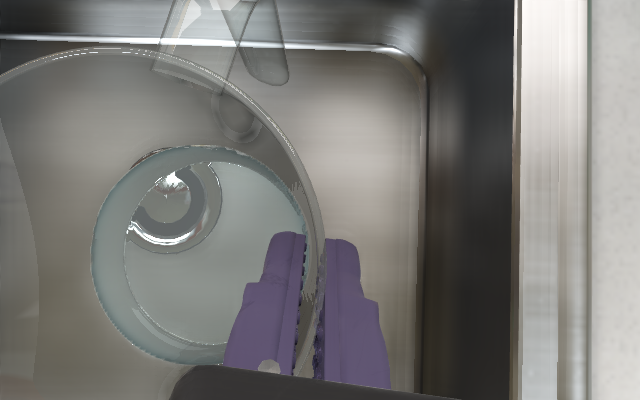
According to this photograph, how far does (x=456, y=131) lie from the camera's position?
1.145 ft

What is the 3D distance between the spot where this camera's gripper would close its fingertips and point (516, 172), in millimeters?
138

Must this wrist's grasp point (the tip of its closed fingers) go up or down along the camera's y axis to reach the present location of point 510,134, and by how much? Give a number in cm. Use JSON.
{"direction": "up", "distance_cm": 5.4}

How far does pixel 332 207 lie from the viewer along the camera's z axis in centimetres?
42.5

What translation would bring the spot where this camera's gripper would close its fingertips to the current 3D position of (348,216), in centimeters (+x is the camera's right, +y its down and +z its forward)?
(2.7, -0.6, 25.6)

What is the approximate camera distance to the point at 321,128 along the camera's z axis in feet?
1.411

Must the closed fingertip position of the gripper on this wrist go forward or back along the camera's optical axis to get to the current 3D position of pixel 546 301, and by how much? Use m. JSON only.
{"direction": "forward", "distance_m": 0.079}

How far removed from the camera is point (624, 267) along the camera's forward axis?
249 mm

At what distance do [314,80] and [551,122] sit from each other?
22.8cm

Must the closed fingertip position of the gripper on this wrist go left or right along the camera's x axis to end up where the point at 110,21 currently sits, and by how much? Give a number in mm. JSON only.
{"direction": "left", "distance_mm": 172}

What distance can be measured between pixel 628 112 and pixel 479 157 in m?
0.080

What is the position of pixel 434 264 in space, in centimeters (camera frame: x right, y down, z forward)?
(9.0, 5.1, 38.9)

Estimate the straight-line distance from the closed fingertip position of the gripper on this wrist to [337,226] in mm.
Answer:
256

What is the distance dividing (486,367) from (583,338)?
5.6 cm

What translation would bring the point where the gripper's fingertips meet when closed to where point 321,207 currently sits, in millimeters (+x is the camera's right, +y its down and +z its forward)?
(4, -13, 257)

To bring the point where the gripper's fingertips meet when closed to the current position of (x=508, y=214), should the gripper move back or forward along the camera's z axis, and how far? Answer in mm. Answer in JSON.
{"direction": "forward", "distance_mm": 89}

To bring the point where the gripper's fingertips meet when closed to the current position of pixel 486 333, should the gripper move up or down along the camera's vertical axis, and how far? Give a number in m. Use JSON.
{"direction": "down", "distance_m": 0.055}

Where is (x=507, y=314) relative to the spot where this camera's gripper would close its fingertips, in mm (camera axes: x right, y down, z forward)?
(98, 39, 85)

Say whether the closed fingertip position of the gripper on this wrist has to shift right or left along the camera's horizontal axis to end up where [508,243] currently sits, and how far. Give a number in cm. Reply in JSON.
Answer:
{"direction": "right", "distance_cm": 10.0}

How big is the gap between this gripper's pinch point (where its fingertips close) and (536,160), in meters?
0.146
